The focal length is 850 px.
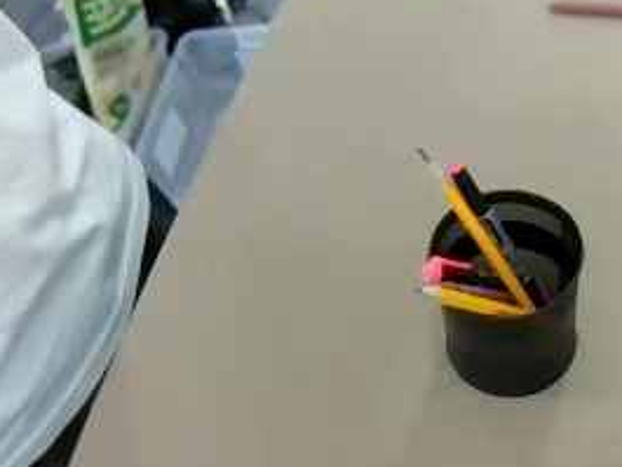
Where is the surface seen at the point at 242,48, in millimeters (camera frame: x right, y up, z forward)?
(-163, 436, 1969)

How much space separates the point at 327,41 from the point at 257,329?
0.276 meters

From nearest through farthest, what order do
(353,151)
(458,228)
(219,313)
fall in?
(458,228) → (219,313) → (353,151)

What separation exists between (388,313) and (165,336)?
0.156m

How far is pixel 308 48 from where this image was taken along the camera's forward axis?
0.717 meters

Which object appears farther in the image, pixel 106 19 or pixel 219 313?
pixel 106 19

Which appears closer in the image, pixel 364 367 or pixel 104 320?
pixel 364 367

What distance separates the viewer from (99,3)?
72.23 inches

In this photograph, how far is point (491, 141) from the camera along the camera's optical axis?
2.022 feet

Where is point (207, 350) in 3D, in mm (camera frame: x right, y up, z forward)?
(-70, -78, 570)

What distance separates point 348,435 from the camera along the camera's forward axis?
512 millimetres

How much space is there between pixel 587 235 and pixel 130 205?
1.319 ft

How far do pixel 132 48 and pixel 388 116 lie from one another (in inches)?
55.11

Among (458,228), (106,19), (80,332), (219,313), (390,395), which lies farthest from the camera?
(106,19)

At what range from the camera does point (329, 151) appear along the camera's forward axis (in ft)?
2.115

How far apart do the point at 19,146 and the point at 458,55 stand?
13.71 inches

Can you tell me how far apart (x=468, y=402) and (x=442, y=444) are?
32 mm

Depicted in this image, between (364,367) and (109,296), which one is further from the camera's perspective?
(109,296)

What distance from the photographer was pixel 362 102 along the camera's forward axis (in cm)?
66.7

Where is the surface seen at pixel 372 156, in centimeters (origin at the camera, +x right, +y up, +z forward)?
(4.5, 5.8, 63.4)

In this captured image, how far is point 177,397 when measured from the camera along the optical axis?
0.555 metres

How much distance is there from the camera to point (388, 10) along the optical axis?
0.725m

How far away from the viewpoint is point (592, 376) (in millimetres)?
496
